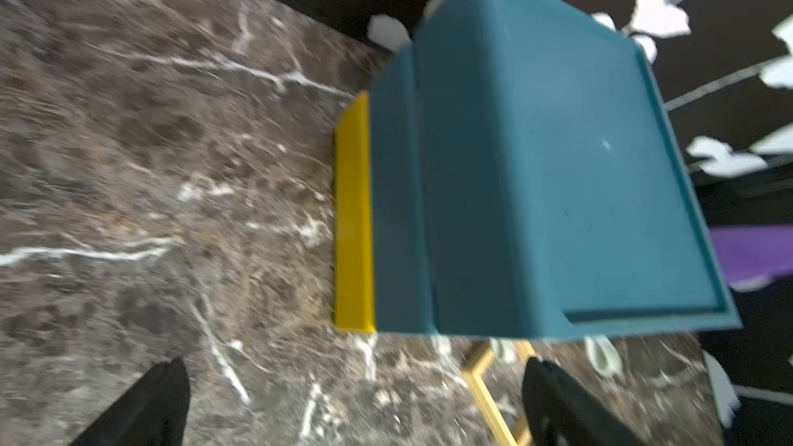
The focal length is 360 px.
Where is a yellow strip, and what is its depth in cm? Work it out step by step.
Position in the image: (355, 273)
Opposite edges: (349, 107), (355, 330)
Size in pixels = √((355 - 349)² + (330 - 107)²) = 223 px
Physical size ≈ 19.1 cm
Depth = focal length × physical size / size in pixels = 360 × 19.1 / 223 = 30.8 cm
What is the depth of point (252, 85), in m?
0.376
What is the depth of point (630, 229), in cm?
20.5
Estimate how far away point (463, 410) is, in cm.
36.9
